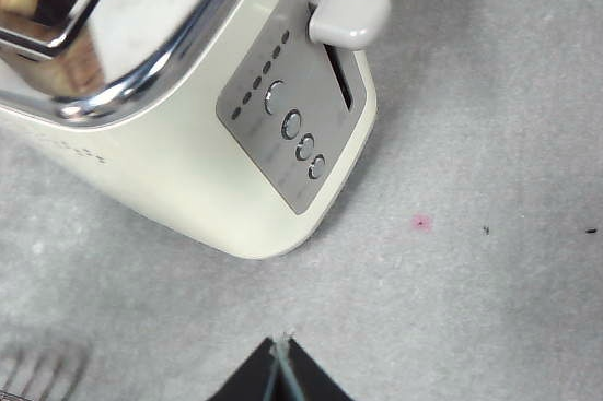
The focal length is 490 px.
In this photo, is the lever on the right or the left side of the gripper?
Right.
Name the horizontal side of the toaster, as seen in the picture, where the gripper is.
Right.
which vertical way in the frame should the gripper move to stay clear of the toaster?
Down.
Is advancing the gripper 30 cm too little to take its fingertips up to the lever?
No.
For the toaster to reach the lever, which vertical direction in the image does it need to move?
Up.
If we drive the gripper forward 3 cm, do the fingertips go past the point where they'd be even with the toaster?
No.
